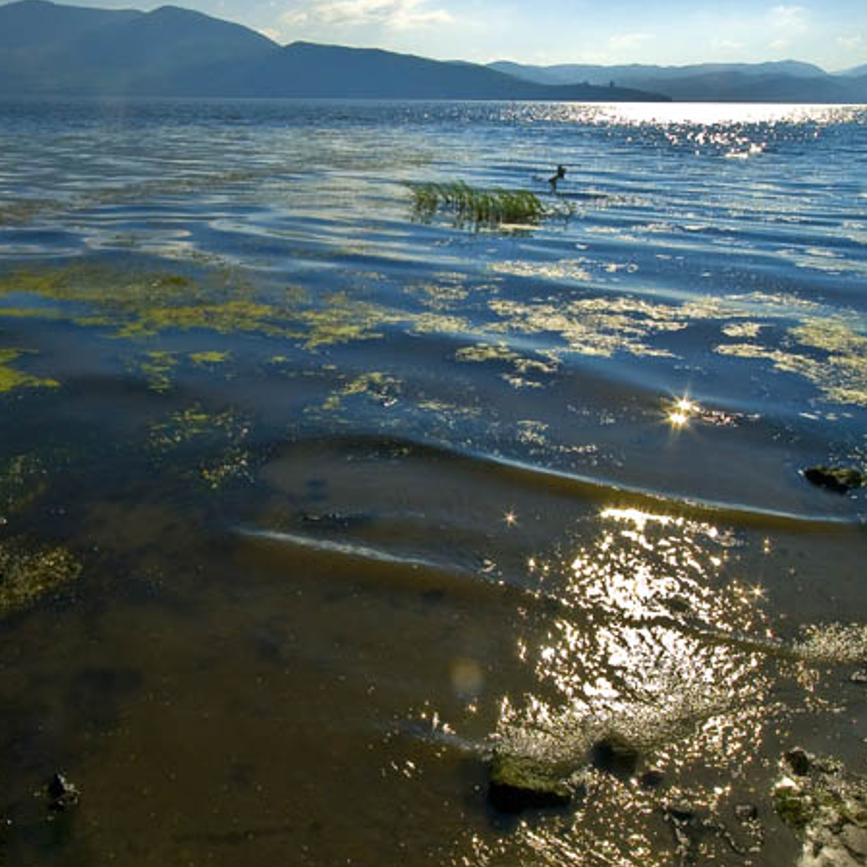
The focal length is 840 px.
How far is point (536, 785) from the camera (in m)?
3.471
